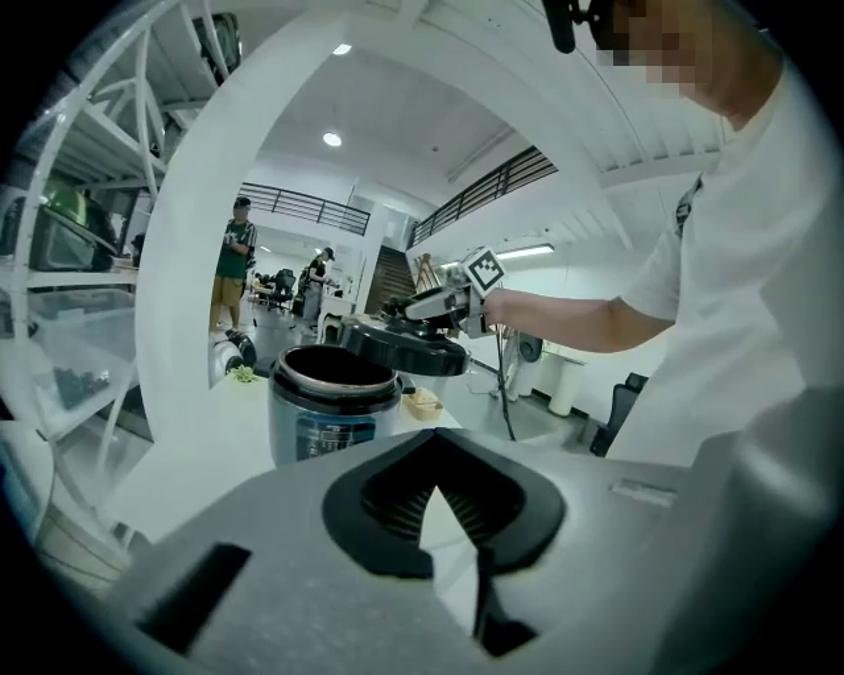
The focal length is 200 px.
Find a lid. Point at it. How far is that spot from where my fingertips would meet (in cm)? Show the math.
Where the fingertips would meet: pixel (440, 427), depth ≈ 11.0 cm
Lid: pixel (393, 343), depth ≈ 26.2 cm
Ahead = object depth - fingertip depth = 26.2 - 11.0 = 15.2 cm
Right of the fingertips ≈ -5.2 cm
Down from the fingertips ≈ -4.3 cm
Straight-line distance = √(ahead² + right² + down²) = √(15.2² + (-5.2)² + (-4.3)²) = 16.6 cm
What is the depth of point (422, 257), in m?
4.95
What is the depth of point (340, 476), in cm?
6.1
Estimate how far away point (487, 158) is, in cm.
434.7
